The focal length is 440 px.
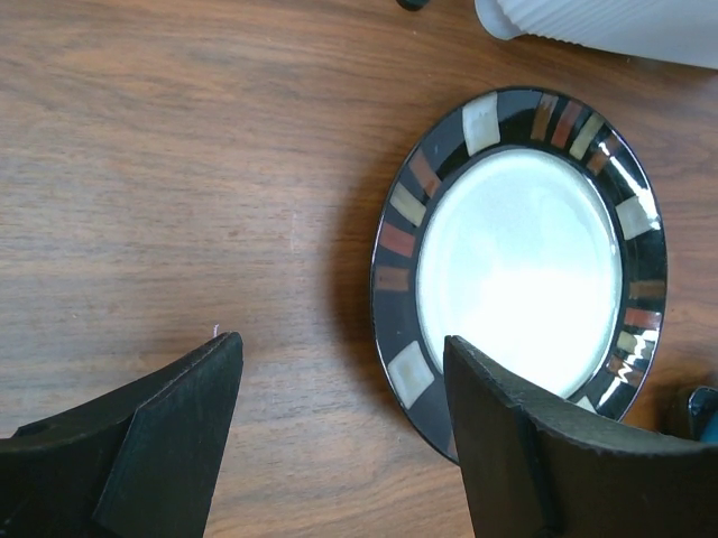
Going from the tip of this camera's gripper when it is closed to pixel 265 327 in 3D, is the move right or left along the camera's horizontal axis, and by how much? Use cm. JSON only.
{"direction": "left", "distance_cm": 4.3}

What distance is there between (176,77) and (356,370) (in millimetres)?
173

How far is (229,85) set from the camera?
21.4cm

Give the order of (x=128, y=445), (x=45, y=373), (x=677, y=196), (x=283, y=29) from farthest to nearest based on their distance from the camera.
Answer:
(x=677, y=196) > (x=283, y=29) > (x=45, y=373) > (x=128, y=445)

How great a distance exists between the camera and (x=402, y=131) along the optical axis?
25.4cm

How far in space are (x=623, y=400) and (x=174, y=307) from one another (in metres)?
0.277

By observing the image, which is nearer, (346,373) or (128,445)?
(128,445)

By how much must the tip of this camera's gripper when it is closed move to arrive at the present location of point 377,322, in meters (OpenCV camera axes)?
(0.013, -0.001, 0.057)

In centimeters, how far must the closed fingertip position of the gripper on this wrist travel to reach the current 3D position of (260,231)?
9.7

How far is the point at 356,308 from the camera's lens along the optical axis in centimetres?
24.3

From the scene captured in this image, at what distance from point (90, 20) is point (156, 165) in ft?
0.218

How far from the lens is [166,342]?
0.204 meters

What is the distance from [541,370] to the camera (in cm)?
27.1

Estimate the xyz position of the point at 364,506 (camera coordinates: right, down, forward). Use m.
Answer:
(-0.001, 0.132, 0.246)

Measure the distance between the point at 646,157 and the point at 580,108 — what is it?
0.128 metres

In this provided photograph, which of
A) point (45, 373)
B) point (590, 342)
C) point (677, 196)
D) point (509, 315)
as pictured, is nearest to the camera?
point (45, 373)

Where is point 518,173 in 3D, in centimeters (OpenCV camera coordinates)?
(9.0, -5.9, 25.8)

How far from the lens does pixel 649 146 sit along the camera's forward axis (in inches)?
13.53

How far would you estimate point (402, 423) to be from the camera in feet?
0.839

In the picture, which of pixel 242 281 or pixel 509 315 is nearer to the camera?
pixel 242 281

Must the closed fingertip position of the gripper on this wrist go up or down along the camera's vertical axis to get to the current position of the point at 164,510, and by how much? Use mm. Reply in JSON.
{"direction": "down", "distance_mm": 25}

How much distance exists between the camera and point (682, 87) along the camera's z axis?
1.184 feet

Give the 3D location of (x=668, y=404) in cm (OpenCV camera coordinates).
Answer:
(24.9, 10.8, 35.6)

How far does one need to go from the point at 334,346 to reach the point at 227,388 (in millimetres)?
109

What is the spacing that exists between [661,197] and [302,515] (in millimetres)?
354

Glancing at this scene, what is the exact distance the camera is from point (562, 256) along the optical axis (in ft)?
0.911

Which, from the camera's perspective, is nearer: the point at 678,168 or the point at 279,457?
the point at 279,457
